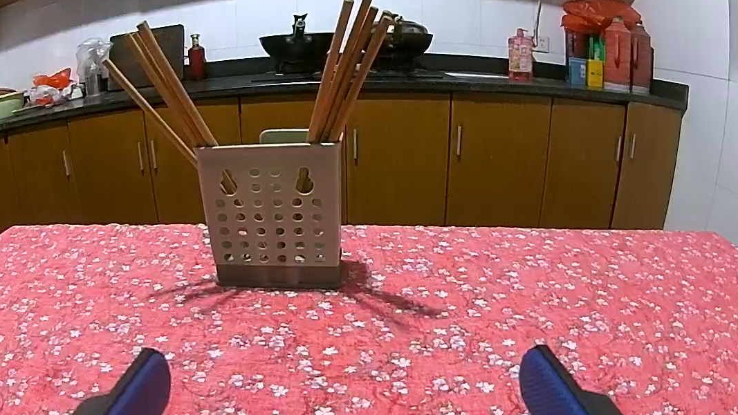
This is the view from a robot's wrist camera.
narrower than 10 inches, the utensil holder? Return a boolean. true
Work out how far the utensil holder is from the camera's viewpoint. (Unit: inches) 15.4 inches
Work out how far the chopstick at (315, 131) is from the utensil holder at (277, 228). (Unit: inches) 3.9 inches
